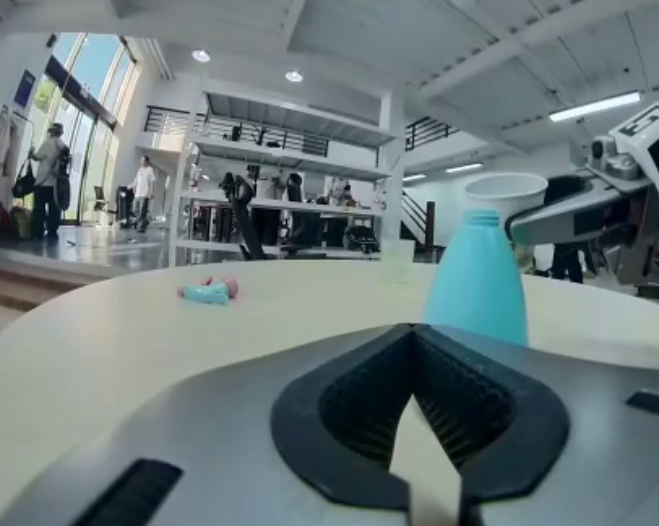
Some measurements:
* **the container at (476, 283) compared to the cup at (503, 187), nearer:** The container.
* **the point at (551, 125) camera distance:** 2.50 metres.
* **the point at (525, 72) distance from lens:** 1.66 metres.
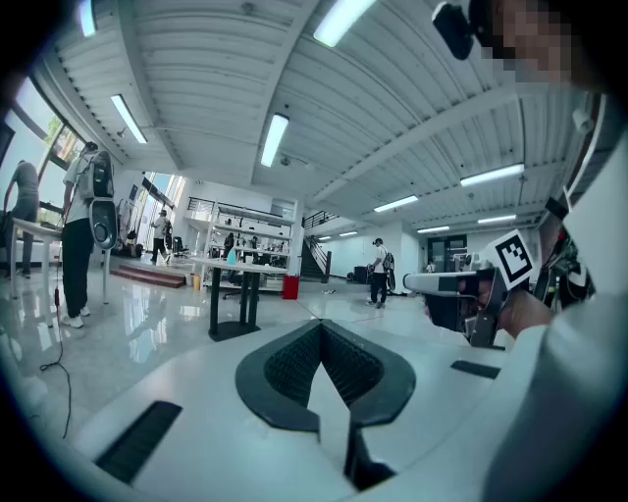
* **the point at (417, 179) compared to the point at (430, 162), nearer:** The point at (430, 162).
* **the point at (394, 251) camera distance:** 5.10 metres.
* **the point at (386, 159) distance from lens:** 2.15 metres.
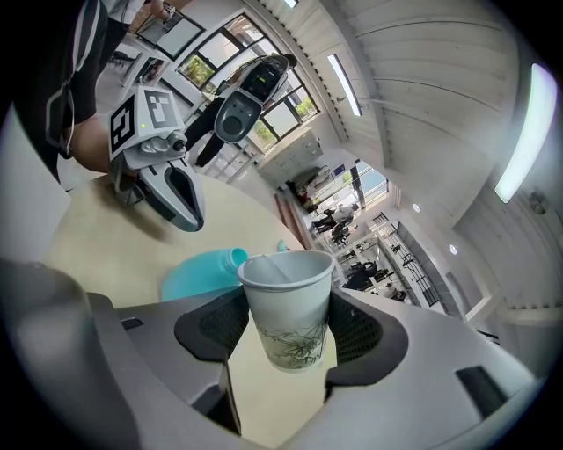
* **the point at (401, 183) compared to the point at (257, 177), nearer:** The point at (401, 183).
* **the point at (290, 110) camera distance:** 3.08 metres.
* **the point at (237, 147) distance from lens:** 3.52 metres.
